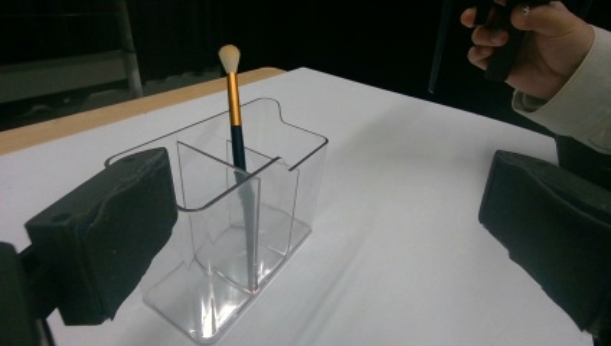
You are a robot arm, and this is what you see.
Query: Along the viewing direction, how far away is the organiser at <238, 216>?
Result: Close to 14.9 cm.
Query: Estimate, in the real 3D scene, the distance from the surface at <378, 116> to the organiser at <238, 216>.
Result: Roughly 42.2 cm in a straight line.
Query: Depth to the surface at <378, 116>, please.
Result: Looks like 52.5 cm.
Query: Distance of the surface at <41, 186> from the lens?
Result: The surface at <41, 186> sits about 27.8 cm away.
Query: Give me the range from the camera to the surface at <215, 160>.
Result: Approximately 16.6 cm.
